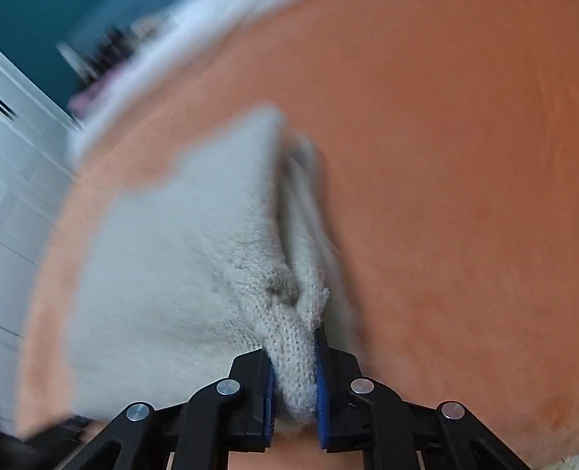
(1) Does the camera see pixel 73,141 from a shorter distance than pixel 322,394?
Solution: nope
(2) Does the camera see pixel 189,316 from a shorter distance than pixel 263,161?
Solution: yep
(3) Does the camera see pixel 350,446 from a shorter distance than pixel 425,192?
Solution: yep
(4) the depth at pixel 139,121? Tell me briefly.
Solution: About 28.3 inches from the camera.
